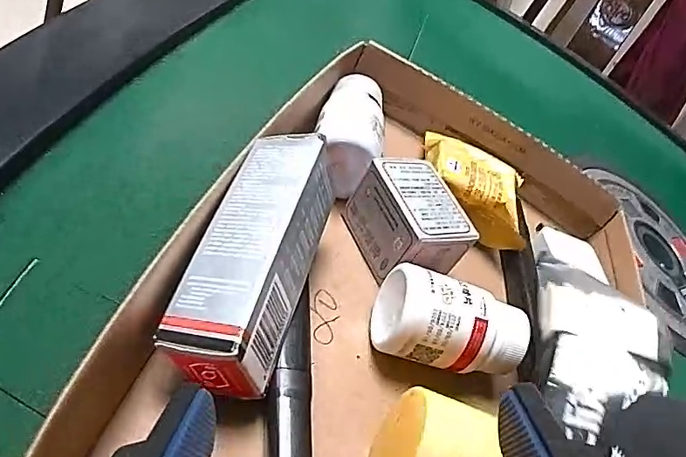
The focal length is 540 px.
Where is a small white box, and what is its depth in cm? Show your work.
Pixel: (413, 215)
Edge pixels: (358, 247), (450, 193)
Span in the image = √((450 - 358)² + (247 - 193)²) = 107 px
Actual span ≈ 4.6 cm
Depth = focal length · actual span / span in the image = 540 · 4.6 / 107 = 23.2 cm
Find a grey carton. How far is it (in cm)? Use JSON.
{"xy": [256, 268], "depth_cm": 15.8}
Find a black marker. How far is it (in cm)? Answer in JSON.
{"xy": [291, 416], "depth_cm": 15.7}
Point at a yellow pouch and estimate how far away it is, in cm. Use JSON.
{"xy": [474, 185], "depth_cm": 26.7}
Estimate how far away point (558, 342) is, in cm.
19.9
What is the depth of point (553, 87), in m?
0.570
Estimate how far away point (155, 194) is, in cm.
21.4
